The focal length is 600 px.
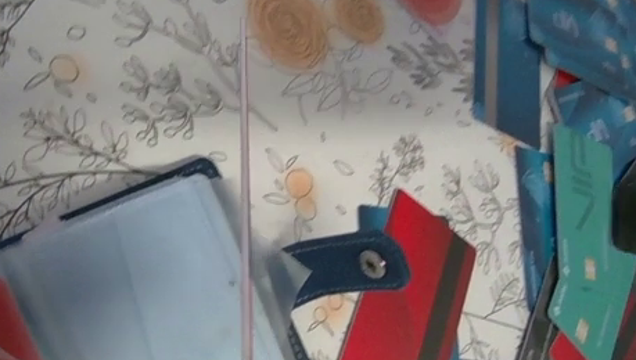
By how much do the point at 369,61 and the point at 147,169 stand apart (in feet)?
0.389

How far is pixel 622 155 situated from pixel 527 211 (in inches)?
4.16

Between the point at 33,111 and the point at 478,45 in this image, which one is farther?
the point at 478,45

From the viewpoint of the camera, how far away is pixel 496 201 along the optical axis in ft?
0.992

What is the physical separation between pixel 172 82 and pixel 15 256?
82 mm

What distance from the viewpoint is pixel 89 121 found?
184mm

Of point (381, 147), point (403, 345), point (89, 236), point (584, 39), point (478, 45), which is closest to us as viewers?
point (89, 236)

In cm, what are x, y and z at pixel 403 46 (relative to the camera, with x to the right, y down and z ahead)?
(3.7, -6.0, 28.6)

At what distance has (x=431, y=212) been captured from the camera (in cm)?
27.0

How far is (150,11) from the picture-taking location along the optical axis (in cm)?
20.7

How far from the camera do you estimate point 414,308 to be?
0.822 feet

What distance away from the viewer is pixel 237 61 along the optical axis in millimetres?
226

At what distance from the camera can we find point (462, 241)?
27.8 centimetres

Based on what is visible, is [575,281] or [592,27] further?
[592,27]

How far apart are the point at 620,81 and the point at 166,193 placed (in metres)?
0.318

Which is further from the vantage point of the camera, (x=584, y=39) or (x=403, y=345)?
(x=584, y=39)

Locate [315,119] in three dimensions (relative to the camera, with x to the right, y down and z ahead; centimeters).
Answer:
(-0.2, -2.3, 24.2)

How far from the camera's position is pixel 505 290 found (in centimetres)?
29.2

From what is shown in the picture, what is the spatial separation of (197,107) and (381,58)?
0.099m

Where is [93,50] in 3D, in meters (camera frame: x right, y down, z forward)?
(-0.073, -0.042, 0.190)

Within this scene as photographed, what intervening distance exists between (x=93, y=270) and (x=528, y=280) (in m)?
0.218

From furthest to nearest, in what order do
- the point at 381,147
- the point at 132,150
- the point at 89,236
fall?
the point at 381,147, the point at 132,150, the point at 89,236

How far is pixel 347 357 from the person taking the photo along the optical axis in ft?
0.735
